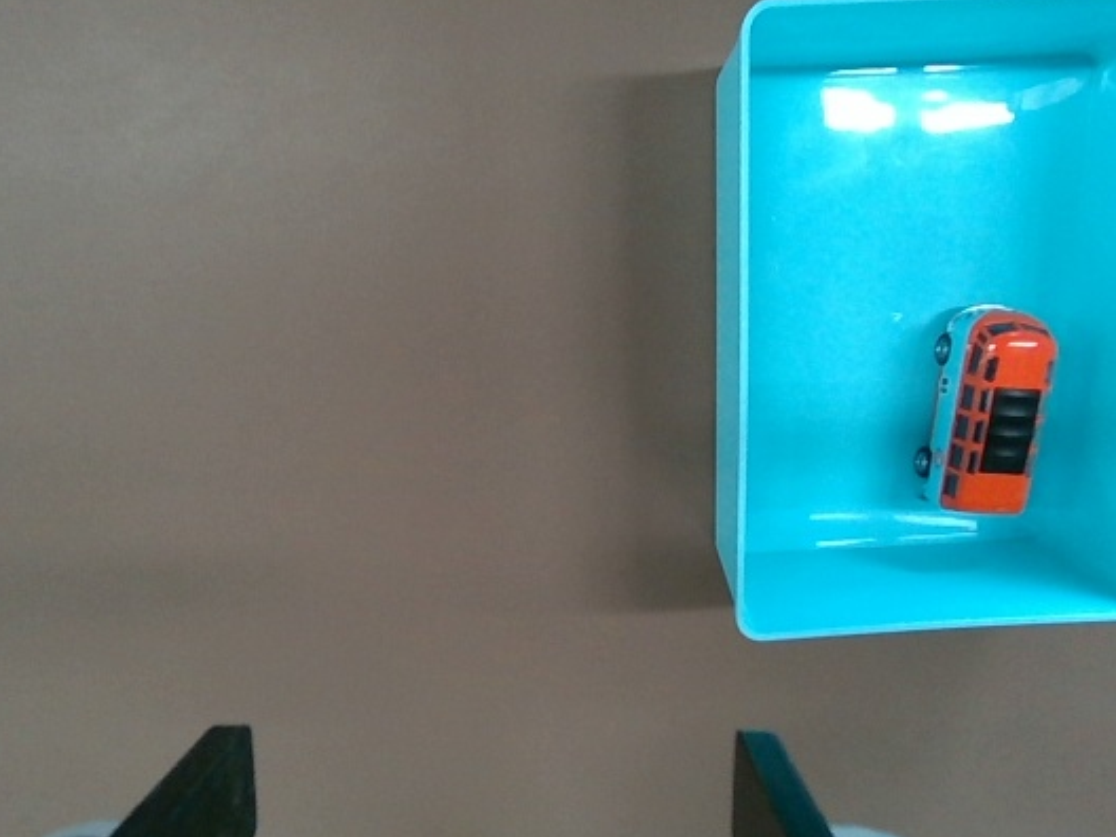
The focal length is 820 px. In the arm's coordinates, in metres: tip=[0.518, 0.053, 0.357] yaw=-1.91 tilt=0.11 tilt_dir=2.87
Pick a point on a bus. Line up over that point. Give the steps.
Bus: pixel (994, 408)
Where the gripper would land: (526, 419)
Offset right in the picture: about 0.268 m
Offset up in the picture: about 0.012 m
Picture right, in the arm's axes = (cos(yaw), sin(yaw)) = (cos(-1.91), sin(-1.91)) = (-0.333, -0.943)
Picture up, in the arm's axes = (-sin(yaw), cos(yaw)) = (0.943, -0.333)
Move = offset right * picture right + offset up * picture up = 0.268 * (-0.333, -0.943) + 0.012 * (0.943, -0.333) = (-0.078, -0.257) m
New position = tip + move = (0.518, 0.053) + (-0.078, -0.257) = (0.440, -0.204) m
Length of the move = sqrt((-0.078)^2 + (-0.257)^2) = 0.269 m
Lined up before the move (within 0.02 m)? 0.269 >= 0.02, so no
